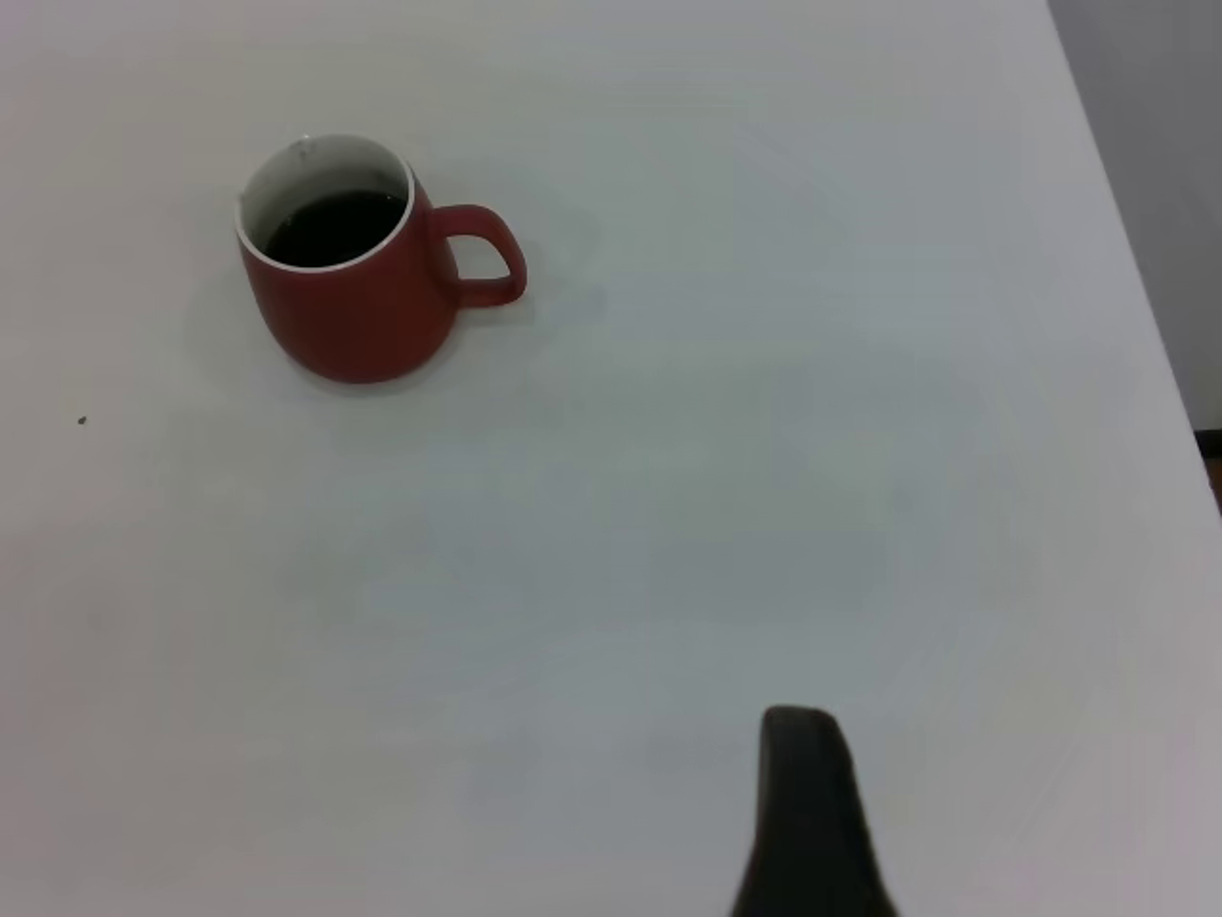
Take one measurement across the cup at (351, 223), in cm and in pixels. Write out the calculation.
Real span ~ 11.3 cm
Edges: (296, 142), (438, 351)
Span in the image = sqrt((438 - 296)**2 + (351 - 142)**2) = 253 px
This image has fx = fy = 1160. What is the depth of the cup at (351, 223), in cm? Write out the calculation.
Distance = focal length * real span / span in the image = 1160 * 11.3 / 253 = 51.8 cm
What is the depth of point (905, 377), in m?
0.572
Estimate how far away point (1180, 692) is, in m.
0.493
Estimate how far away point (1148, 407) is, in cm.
56.0
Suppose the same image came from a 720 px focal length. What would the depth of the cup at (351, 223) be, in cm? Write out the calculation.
Distance = focal length * real span / span in the image = 720 * 11.3 / 253 = 32.2 cm
